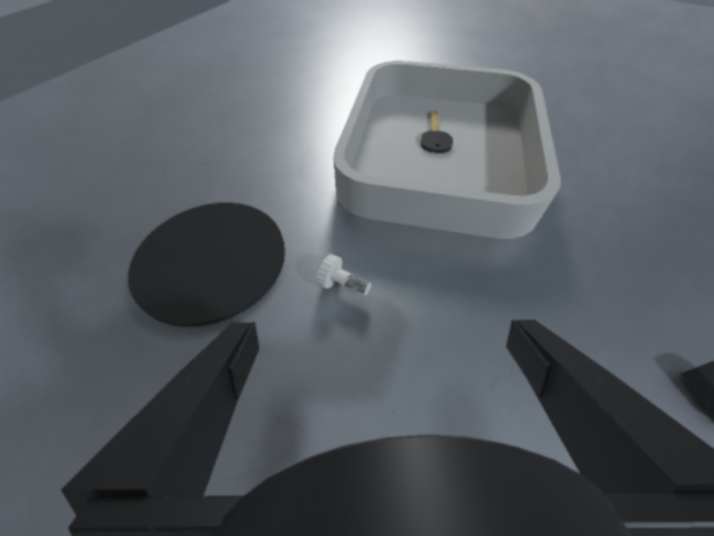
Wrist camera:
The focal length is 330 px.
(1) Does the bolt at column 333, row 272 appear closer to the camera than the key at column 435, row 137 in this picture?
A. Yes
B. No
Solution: A
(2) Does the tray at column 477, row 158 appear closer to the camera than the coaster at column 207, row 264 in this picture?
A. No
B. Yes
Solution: A
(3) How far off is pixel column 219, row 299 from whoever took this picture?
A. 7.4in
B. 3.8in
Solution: A
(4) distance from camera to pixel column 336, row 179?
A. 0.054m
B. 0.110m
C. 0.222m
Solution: C
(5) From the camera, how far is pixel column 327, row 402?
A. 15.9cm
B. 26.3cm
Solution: A
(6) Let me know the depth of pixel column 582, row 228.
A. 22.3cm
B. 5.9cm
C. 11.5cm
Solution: A
